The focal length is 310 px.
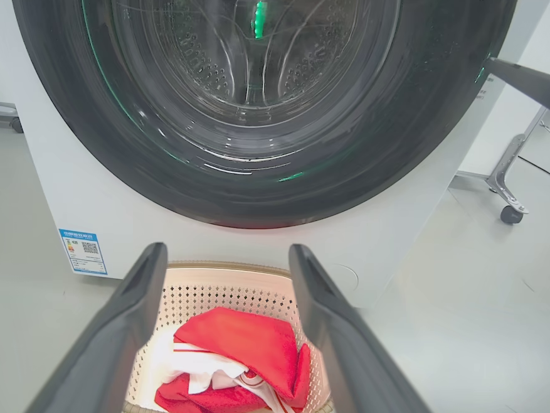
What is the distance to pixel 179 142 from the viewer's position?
33.5 centimetres

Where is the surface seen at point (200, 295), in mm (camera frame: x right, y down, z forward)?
(-103, 125, 414)

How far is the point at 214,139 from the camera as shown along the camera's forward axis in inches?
13.54

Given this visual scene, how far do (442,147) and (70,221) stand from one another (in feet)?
1.602

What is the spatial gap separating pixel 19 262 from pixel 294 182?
0.475 metres

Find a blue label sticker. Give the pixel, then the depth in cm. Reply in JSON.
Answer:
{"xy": [83, 252], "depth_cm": 44.6}

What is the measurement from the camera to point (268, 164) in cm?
35.1

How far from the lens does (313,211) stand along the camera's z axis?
368 millimetres

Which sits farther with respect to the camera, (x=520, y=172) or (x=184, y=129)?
(x=520, y=172)

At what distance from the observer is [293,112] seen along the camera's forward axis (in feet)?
1.124

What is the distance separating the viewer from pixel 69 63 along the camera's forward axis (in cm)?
25.8

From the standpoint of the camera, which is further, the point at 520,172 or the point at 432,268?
the point at 520,172

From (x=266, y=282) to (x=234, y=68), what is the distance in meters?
0.270

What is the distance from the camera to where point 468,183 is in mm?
1028

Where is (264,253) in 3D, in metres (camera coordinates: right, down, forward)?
(-0.015, 0.071, 0.458)

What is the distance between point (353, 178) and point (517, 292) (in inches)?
23.13

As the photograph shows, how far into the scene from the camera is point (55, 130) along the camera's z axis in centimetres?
32.1

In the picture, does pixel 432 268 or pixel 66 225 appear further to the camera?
pixel 432 268
